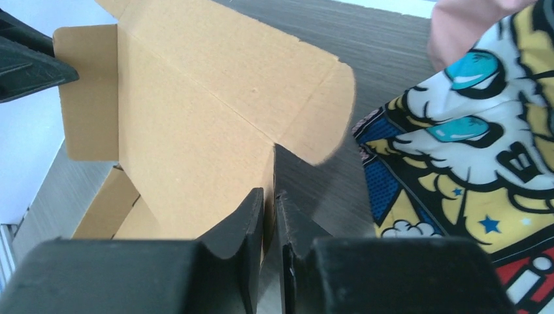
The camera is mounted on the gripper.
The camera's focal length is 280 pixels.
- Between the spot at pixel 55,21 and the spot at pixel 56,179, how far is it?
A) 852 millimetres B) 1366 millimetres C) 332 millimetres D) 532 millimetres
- C
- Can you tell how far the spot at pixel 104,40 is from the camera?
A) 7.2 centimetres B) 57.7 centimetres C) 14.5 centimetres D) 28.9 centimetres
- D
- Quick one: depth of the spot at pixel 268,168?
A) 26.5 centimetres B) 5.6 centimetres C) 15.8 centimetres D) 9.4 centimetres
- C
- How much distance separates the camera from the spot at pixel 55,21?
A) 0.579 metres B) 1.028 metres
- A
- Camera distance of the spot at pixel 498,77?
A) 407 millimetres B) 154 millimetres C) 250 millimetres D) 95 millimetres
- B
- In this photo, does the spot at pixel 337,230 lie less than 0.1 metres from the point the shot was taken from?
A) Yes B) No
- B
